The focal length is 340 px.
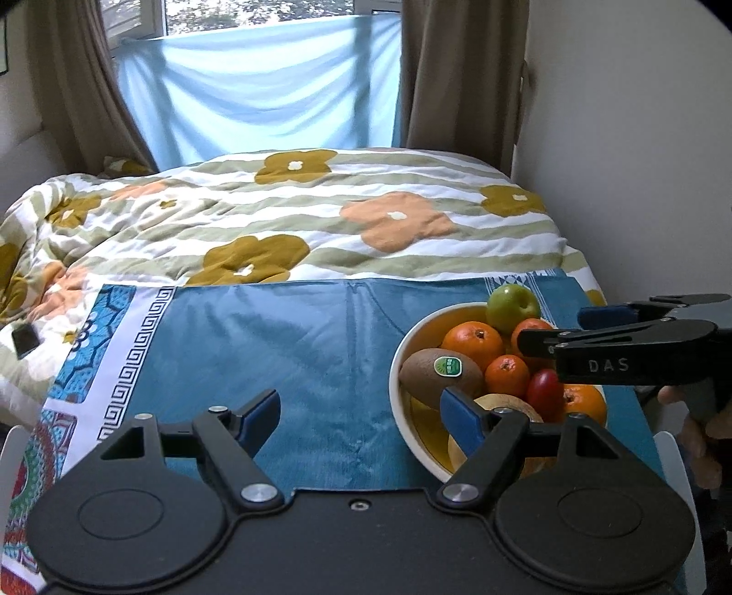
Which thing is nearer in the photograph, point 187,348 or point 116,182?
point 187,348

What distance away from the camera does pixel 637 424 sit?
0.803ft

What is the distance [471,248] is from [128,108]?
163.2cm

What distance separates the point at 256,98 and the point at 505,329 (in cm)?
148.3

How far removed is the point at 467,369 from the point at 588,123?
41.44 inches

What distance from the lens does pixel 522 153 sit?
1.201m

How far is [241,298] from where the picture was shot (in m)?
0.379

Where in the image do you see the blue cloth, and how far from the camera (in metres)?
(284,348), 0.330 metres

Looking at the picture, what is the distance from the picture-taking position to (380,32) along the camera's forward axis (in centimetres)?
107.2

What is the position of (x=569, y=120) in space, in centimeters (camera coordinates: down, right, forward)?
(-66.4, 70.8, 85.1)

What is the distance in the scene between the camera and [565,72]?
0.780m

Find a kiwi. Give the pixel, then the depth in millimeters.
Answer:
(439, 375), 241 millimeters

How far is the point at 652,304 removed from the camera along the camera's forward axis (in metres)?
0.175

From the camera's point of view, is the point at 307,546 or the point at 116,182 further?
the point at 116,182

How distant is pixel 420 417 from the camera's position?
27.1cm

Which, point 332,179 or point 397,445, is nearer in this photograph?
point 397,445

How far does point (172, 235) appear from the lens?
831 mm

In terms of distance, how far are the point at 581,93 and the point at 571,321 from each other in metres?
0.951

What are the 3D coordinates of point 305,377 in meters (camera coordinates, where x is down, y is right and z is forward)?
(0.055, -0.050, 0.306)
